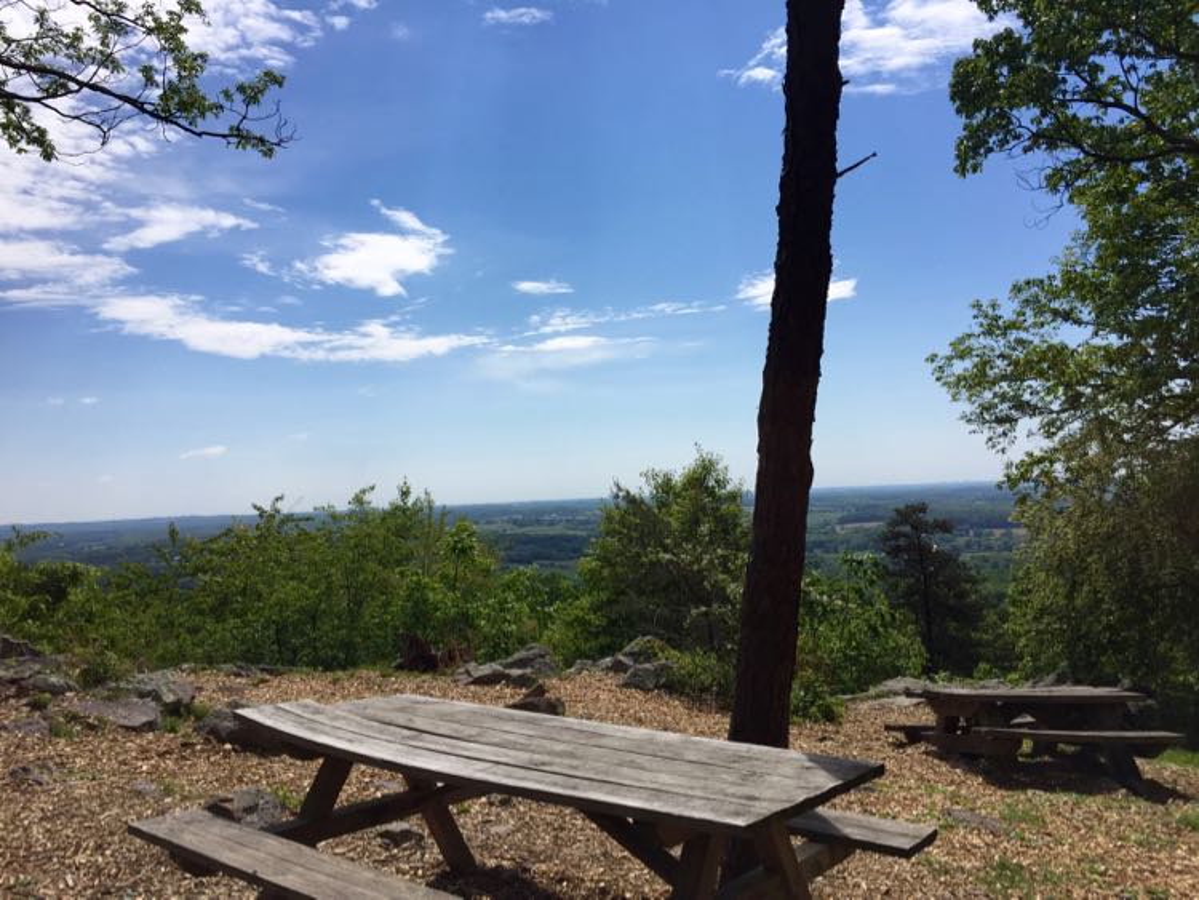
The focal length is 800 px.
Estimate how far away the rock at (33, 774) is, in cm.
548.0
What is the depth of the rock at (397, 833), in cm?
488.5
